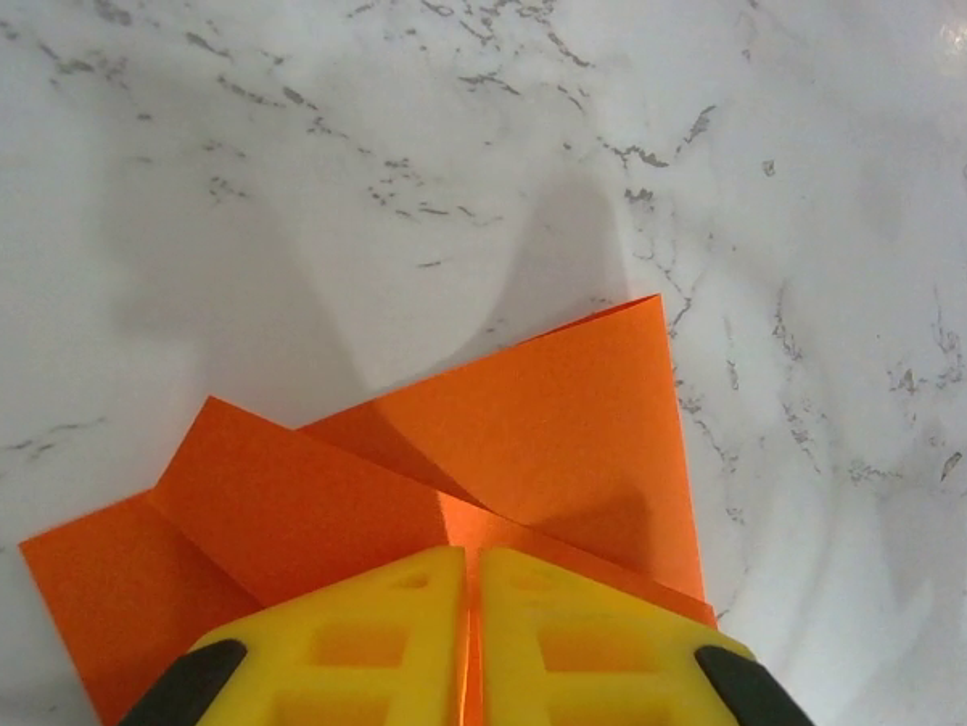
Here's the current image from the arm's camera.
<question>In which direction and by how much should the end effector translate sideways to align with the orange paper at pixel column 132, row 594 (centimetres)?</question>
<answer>left by 3.7 centimeters</answer>
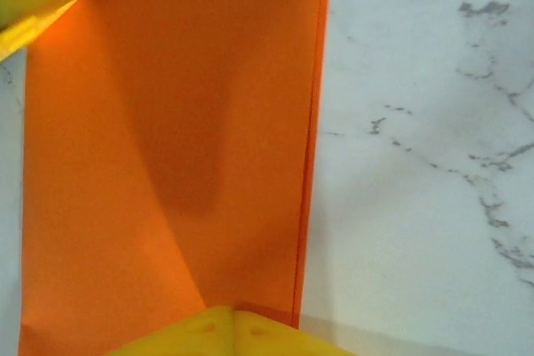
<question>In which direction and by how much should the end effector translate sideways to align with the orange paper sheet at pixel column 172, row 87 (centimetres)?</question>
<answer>left by 1.4 centimeters</answer>
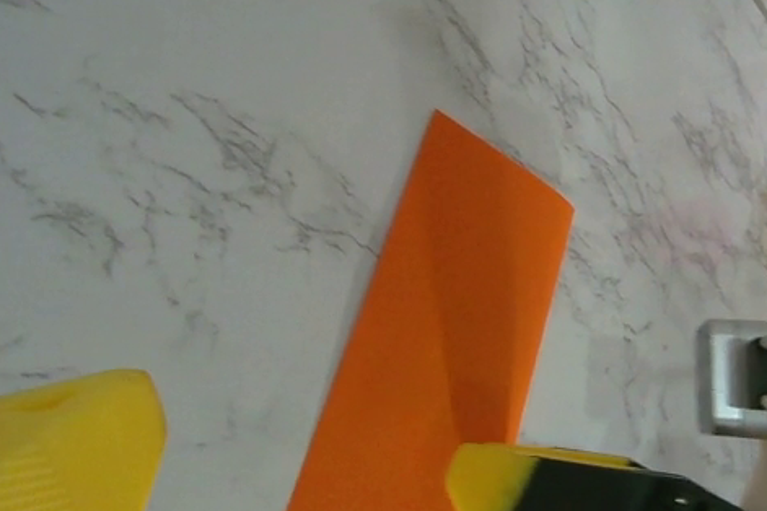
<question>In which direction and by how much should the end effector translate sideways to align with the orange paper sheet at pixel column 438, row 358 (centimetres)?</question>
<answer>left by 1.9 centimeters</answer>
